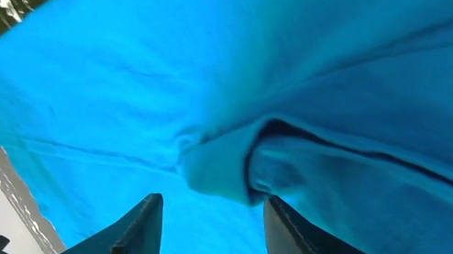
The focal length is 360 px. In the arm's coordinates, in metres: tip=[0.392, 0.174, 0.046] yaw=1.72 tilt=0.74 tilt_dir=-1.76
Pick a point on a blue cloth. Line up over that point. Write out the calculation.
Blue cloth: at (321, 71)
Going straight down, the gripper lands at: (239, 179)
Gap right in the picture ≈ 0.025 m
Gap up in the picture ≈ 0.055 m
Picture right, in the arm's axes = (cos(yaw), sin(yaw)) = (cos(1.72), sin(1.72)) = (-0.149, 0.989)
Picture up, in the arm's axes = (-sin(yaw), cos(yaw)) = (-0.989, -0.149)
Move = gap right × picture right + gap up × picture up = 0.025 × (-0.149, 0.989) + 0.055 × (-0.989, -0.149) = (-0.058, 0.017) m
Target = tip + move = (0.392, 0.174) + (-0.058, 0.017) = (0.334, 0.191) m
Length of the move = √((-0.058)² + 0.017²) = 0.060 m
Lined up before moving (within 0.02 m)? 0.060 ≥ 0.02, so no
